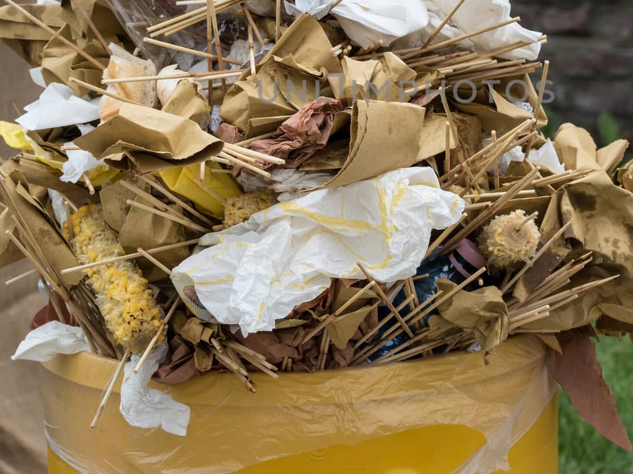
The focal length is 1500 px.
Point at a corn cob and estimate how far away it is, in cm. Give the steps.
Location: (115, 282)
Edges: (79, 209), (146, 345)
Size in pixels = √((146 − 79)² + (345 − 209)²) = 152 px
Real size ≈ 14.3 cm
Depth = focal length × real size ÷ size in pixels = 1500 × 14.3 ÷ 152 = 141.1 cm
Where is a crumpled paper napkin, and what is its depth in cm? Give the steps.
Location: (315, 247)
Edges: (183, 296), (455, 195)
Size in pixels = √((455 − 183)² + (296 − 195)²) = 290 px
Real size ≈ 26.6 cm
Depth = focal length × real size ÷ size in pixels = 1500 × 26.6 ÷ 290 = 137.6 cm
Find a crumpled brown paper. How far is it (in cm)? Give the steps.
Location: (149, 141)
Edges: (76, 139), (223, 144)
Size in pixels = √((223 − 76)² + (144 − 139)²) = 147 px
Real size ≈ 13.0 cm
Depth = focal length × real size ÷ size in pixels = 1500 × 13.0 ÷ 147 = 132.7 cm
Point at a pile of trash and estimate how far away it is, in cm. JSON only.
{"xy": [335, 165], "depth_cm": 139.7}
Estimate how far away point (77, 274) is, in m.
1.44
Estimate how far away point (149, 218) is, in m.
1.41
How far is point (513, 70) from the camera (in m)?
1.56
